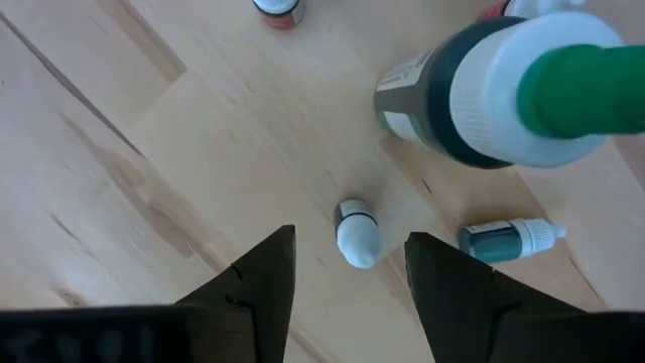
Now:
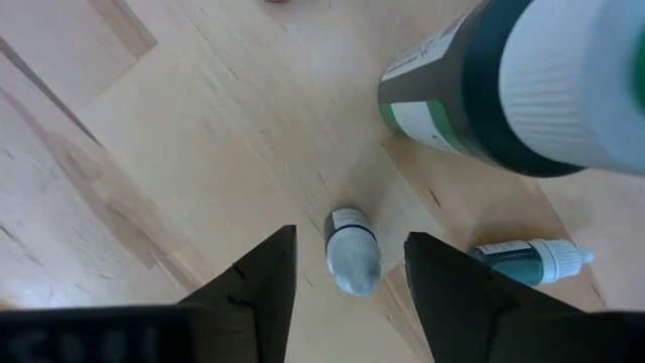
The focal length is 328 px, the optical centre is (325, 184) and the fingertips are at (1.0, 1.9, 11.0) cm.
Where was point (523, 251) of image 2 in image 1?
[504, 229]
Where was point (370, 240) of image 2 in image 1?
[373, 225]
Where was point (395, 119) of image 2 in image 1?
[388, 124]
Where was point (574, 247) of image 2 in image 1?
[550, 224]
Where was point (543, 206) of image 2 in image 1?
[522, 190]
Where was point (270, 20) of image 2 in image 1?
[277, 43]
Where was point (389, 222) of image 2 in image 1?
[388, 209]
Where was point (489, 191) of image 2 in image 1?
[474, 179]
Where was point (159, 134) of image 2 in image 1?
[191, 144]
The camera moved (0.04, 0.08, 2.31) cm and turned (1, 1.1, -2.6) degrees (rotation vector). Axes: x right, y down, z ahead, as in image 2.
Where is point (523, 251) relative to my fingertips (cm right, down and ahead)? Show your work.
In image 1: (504, 229)
Lens distortion: small
With the camera's turn undone = (504, 229) rotated by (-1, -1.1, 2.6) degrees = (494, 242)
Shift in x = 494 - 523 = -29 px
Pixels from centre = 494 - 325 = 169 px
Depth = (focal length × move right - pixels from centre × move ahead) / shift = (328 × 0.04 - 169 × 2.31) / (-29) = (13.12 - 390.39) / (-29) = -377.27 / (-29) = 13.0 cm
Right of the camera ≈ 8.0 cm
Down from the camera ≈ 2.7 cm
Offset = (right, down, depth) - fingertips = (8.0, 2.7, 13.0) - (1.0, 1.9, 11.0) = (7.0, 0.8, 2.0) cm
Would the fingertips close on that exact spot? no
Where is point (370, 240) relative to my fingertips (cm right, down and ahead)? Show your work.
In image 1: (373, 225)
Lens distortion: small
With the camera's turn undone = (373, 225) rotated by (-1, -1.1, 2.6) degrees = (365, 233)
Shift in y = 233 - 240 = -7 px, too small to triangulate
Estimated depth ≈ 10.8 cm
Right of the camera = (x - centre x) × depth / focal length = (370 - 325) × 10.8 / 328 = 1.5 cm
Down from the camera = (y - centre y) × depth / focal length = (240 - 184) × 10.8 / 328 = 1.8 cm
Offset = (right, down, depth) - fingertips = (1.5, 1.8, 10.8) - (1.0, 1.9, 11.0) = (0.5, -0.1, -0.2) cm
Would the fingertips close on that exact spot? yes
